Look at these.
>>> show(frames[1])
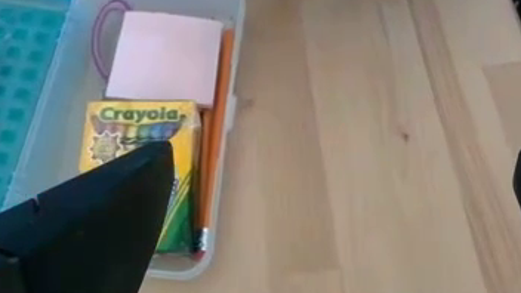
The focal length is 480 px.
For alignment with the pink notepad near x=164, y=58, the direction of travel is left.
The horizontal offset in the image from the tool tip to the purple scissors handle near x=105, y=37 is 16 centimeters to the left.
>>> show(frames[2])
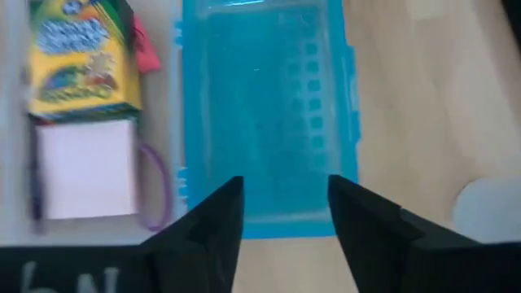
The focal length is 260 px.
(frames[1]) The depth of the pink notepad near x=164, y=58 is 35 centimeters.
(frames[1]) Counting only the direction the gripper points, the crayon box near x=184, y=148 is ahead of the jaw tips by 18 centimeters.
